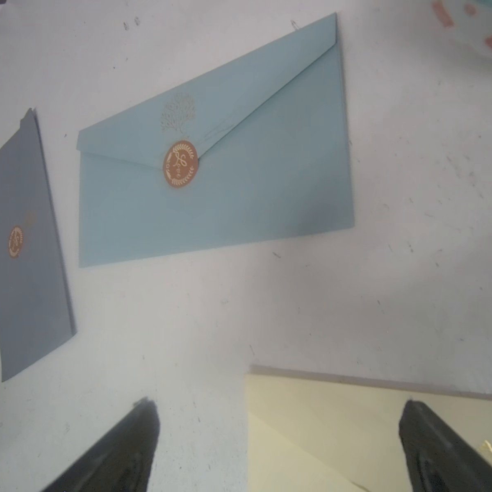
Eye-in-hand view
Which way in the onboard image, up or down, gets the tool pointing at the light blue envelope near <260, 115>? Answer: up
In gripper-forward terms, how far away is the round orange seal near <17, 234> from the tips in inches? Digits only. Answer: 7.2
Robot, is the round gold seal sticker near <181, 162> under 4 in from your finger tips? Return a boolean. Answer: False
